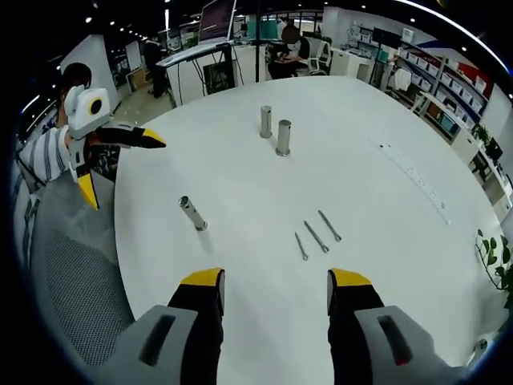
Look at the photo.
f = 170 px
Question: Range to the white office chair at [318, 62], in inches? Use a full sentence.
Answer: The depth at the white office chair at [318, 62] is 92.0 inches.

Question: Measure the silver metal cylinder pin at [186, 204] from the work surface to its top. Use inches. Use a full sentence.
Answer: The silver metal cylinder pin at [186, 204] rises 2.5 inches from the work surface.

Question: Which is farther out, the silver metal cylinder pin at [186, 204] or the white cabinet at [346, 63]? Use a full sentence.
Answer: Checking the silver metal cylinder pin at [186, 204] against the white cabinet at [346, 63], the farther from the camera turns out to be the white cabinet.

